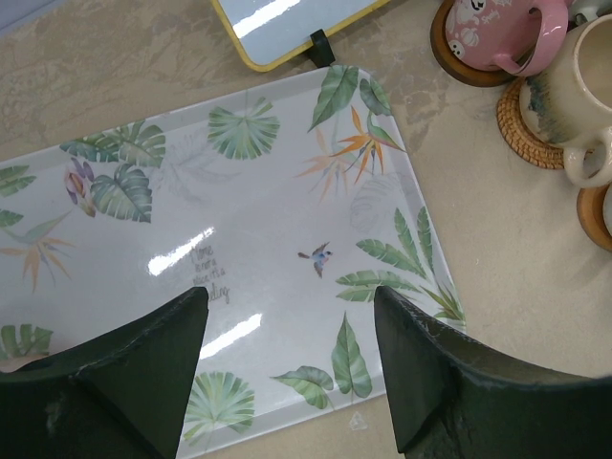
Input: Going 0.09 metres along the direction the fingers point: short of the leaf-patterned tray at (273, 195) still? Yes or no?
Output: yes
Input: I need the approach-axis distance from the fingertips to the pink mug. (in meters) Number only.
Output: 0.262
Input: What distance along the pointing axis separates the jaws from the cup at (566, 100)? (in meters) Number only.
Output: 0.194
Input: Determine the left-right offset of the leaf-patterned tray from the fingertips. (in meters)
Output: 0.027 to the left
